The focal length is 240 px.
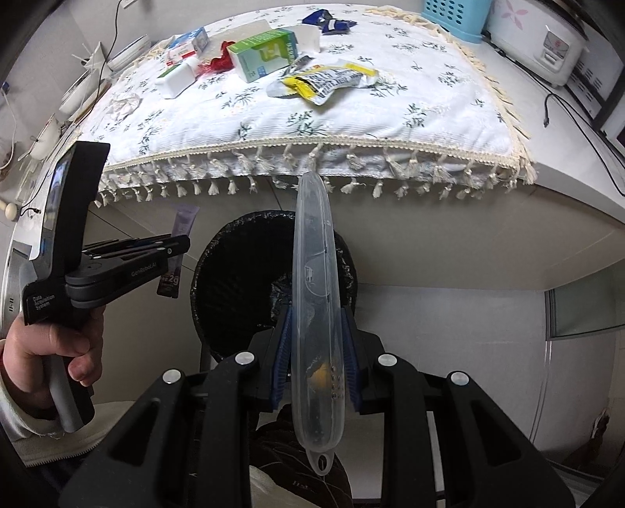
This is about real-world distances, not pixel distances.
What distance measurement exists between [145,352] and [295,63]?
0.798 metres

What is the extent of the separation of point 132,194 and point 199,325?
254 millimetres

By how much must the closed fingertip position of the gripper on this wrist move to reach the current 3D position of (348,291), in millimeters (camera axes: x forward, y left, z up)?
(229, -44, -19)

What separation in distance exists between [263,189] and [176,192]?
0.457ft

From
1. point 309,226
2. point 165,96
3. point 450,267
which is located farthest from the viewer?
point 450,267

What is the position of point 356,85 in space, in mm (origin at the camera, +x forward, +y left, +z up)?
(197, -39, 171)

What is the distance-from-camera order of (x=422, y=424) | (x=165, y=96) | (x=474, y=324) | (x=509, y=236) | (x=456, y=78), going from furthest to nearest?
(x=474, y=324), (x=509, y=236), (x=165, y=96), (x=456, y=78), (x=422, y=424)

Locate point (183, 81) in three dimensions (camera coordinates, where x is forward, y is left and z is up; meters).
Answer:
(0.236, 0.193, 0.248)

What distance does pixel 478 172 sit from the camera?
7.90 inches

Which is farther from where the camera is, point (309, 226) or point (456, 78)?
point (456, 78)

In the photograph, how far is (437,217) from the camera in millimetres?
354

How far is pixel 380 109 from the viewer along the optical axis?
0.191 meters

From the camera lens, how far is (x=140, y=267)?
12.5cm

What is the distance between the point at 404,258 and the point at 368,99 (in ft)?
1.466

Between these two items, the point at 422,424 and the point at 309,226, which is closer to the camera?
the point at 422,424

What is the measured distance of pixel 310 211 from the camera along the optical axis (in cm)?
15.2

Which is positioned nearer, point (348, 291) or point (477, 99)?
point (477, 99)

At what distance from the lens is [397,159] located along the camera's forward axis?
0.700 feet

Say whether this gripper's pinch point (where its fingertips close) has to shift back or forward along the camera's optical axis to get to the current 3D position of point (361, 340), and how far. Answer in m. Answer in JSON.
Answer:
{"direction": "back", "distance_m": 0.041}

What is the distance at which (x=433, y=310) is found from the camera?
3.008ft

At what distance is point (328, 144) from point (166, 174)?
220mm

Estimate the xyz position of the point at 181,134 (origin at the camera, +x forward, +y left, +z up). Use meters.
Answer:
(0.211, 0.153, 0.134)

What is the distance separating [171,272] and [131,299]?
0.470 m

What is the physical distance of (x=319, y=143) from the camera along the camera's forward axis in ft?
0.686

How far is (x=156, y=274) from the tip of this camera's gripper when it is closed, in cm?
11.9

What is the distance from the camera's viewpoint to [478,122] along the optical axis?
17.9 centimetres

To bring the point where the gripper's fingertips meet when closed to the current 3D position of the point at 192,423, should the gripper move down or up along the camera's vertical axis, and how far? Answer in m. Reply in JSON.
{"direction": "down", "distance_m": 0.018}
